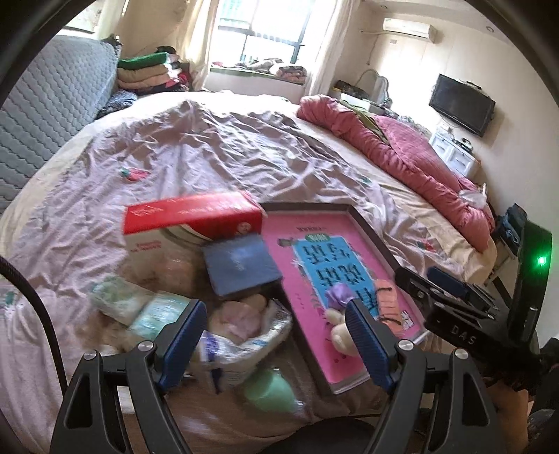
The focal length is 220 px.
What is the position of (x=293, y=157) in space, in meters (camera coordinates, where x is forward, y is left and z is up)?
(0.595, -0.046, 0.255)

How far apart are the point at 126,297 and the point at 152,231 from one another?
0.253ft

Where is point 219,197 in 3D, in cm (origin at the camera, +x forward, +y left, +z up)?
(27.3, 7.7, 6.3)

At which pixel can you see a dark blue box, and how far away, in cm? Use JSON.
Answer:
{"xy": [241, 265], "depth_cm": 22.9}

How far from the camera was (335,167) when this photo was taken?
61.8cm

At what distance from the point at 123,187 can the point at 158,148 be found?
0.189 metres

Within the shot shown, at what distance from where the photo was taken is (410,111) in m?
1.970

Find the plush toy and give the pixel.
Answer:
(340, 328)

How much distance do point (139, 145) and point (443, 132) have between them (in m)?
2.450

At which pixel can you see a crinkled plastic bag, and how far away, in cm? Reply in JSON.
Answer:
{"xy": [236, 349], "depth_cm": 16.3}

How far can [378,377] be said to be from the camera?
0.220 ft

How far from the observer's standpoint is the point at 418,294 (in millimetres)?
144

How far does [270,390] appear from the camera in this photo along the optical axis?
0.161 metres

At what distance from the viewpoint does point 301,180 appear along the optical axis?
47.3cm

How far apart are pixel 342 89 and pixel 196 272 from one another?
3480 mm

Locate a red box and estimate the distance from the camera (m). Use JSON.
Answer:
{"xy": [192, 213], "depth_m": 0.237}

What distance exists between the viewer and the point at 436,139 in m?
1.556

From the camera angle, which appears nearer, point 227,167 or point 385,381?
point 385,381

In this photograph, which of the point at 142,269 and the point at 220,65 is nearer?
the point at 142,269

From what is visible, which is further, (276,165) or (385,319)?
(276,165)

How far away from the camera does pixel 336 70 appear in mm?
2366
